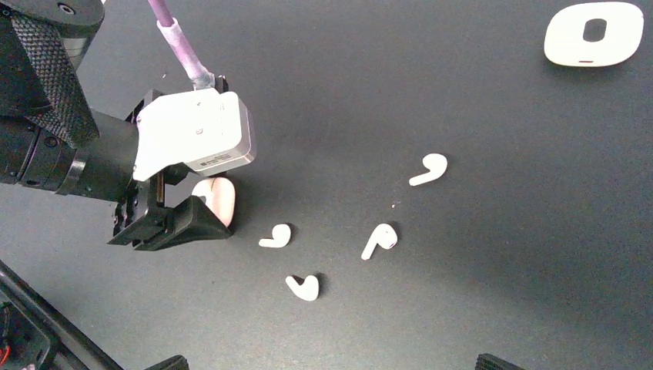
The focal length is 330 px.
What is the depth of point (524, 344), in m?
0.200
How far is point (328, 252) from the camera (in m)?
0.269
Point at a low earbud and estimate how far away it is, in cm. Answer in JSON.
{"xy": [305, 287], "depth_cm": 25.7}
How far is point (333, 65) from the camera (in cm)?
33.2
